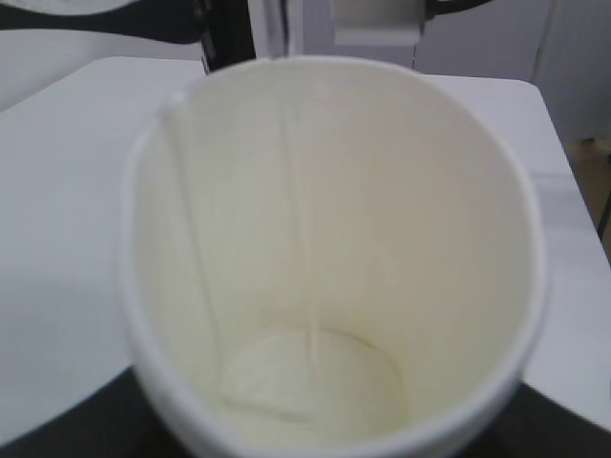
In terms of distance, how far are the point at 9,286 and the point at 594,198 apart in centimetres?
151.5

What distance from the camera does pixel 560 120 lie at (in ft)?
4.943

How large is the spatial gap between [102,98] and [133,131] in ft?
0.325

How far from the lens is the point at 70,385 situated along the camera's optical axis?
0.235 meters

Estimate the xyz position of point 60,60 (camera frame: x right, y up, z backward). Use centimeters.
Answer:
(-30.2, 18.9, -58.5)

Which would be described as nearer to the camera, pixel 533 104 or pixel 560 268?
pixel 560 268

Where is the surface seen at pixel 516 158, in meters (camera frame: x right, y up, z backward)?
(0.178, 0.046, -0.398)

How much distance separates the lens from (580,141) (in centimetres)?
154.8

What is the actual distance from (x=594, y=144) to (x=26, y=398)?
5.678ft

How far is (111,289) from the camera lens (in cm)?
28.7

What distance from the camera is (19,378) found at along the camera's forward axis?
0.785 feet

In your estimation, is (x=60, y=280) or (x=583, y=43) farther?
(x=583, y=43)

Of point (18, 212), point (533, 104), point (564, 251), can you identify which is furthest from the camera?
point (533, 104)

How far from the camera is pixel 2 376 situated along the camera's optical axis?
241 mm

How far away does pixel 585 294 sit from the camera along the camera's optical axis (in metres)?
0.274

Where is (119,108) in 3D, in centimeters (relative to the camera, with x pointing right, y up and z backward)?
(-19.6, 11.1, -49.9)

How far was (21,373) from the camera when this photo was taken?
241 mm

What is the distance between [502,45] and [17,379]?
141.9 cm

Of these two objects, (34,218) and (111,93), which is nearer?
(34,218)

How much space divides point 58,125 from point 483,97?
43.5cm

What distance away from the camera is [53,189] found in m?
0.377

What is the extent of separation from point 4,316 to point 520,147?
0.405m

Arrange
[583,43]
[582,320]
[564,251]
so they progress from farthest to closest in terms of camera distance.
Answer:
[583,43], [564,251], [582,320]
